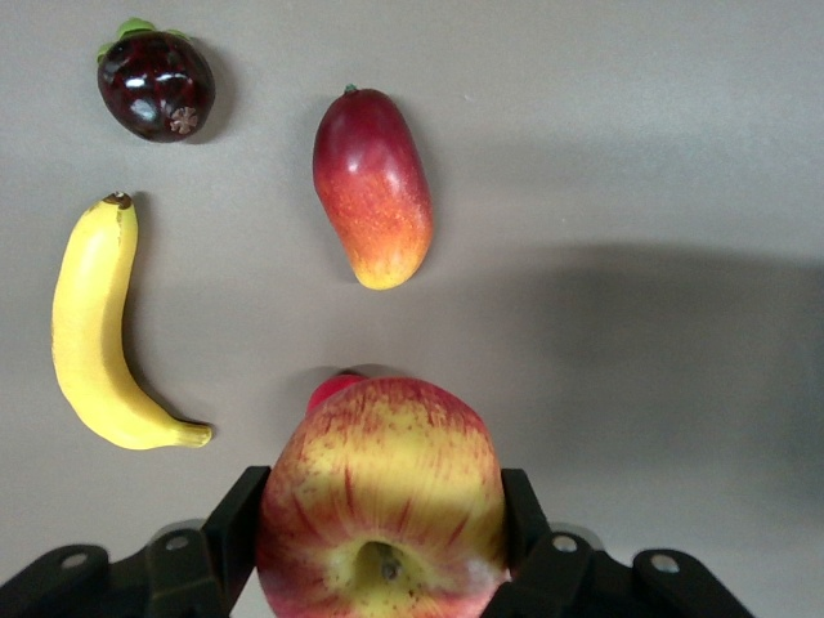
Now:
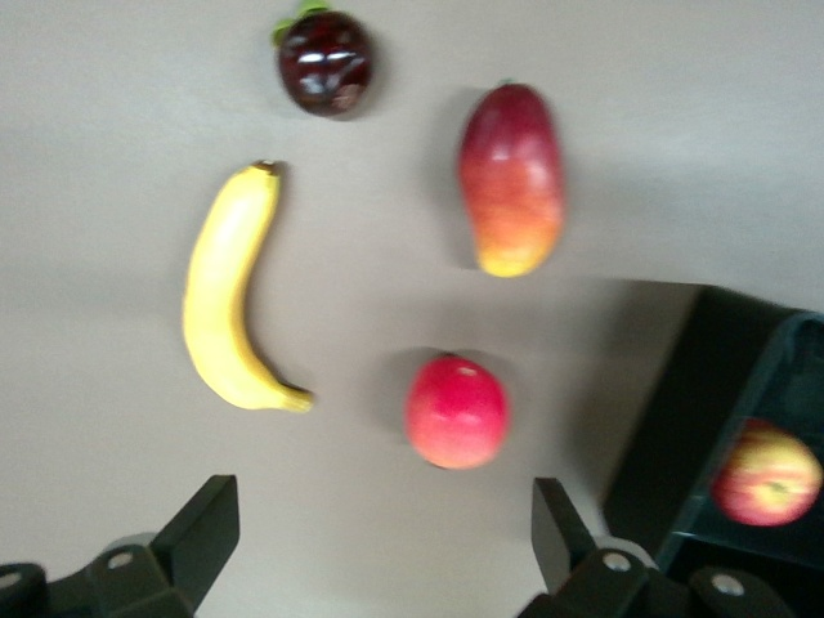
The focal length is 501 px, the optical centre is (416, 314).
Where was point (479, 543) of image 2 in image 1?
hidden
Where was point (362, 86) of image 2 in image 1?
[201, 107]
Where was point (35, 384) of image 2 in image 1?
out of view
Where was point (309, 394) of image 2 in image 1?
[208, 427]
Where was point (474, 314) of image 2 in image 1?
[366, 328]
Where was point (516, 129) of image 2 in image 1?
[364, 137]
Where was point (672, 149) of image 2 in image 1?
[542, 140]
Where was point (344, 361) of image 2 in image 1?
[240, 389]
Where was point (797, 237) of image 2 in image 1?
[680, 216]
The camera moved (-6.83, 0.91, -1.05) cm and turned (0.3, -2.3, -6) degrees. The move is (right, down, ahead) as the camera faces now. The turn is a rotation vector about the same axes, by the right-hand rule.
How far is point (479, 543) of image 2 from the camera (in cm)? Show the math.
In image 1: hidden, so can't triangulate
Estimated depth ≈ 45.8 cm
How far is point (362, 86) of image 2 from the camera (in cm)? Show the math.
In image 1: (201, 107)
Lens distortion: small
Without the rotation = (201, 107) rotated by (-0.3, 2.3, 6) degrees = (247, 93)
Parallax in x = 247 − 362 = -115 px
Pixels from centre = 247 − 416 = -169 px
Depth = (focal length × move right − pixels from centre × move ahead) / parallax = (501 × (-6.83) − (-169) × (-1.05)) / (-115) = (-3421.83 − 177.45) / (-115) = -3599.28 / (-115) = 31.3 cm
